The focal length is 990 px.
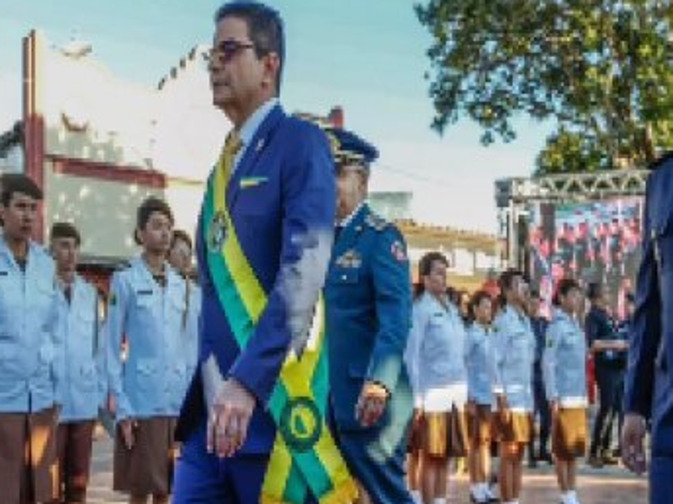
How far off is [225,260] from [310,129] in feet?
1.41

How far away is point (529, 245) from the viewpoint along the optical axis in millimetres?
17205

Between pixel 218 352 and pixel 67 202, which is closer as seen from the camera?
pixel 218 352

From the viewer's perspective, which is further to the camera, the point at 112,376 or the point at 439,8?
the point at 439,8

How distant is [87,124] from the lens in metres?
23.5

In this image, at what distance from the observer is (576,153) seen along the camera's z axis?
21428mm

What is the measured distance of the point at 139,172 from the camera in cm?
2472

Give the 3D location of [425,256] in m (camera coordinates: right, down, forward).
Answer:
(0.63, 0.04, 7.08)

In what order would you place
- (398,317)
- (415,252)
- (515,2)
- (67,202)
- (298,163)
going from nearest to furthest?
(298,163)
(398,317)
(515,2)
(67,202)
(415,252)

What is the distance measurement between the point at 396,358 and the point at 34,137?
19.7m

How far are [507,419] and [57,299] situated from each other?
4.01 m

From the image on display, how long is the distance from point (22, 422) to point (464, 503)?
5070 mm

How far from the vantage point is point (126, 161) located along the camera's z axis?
80.3 ft

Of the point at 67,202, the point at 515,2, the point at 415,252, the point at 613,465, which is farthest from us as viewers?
the point at 415,252

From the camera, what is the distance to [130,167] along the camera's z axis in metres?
24.4

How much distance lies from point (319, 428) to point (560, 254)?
14852mm

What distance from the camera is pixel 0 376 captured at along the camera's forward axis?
452 centimetres

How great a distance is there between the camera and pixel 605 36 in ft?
59.1

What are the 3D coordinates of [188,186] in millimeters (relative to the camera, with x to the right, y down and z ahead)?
(-3870, -1701, 26097)

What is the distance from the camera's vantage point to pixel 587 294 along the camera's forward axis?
13.3 meters

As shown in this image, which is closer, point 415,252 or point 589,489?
point 589,489

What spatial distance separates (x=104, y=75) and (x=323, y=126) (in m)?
22.1

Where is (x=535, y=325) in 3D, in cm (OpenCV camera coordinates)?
(228, 85, 1138)
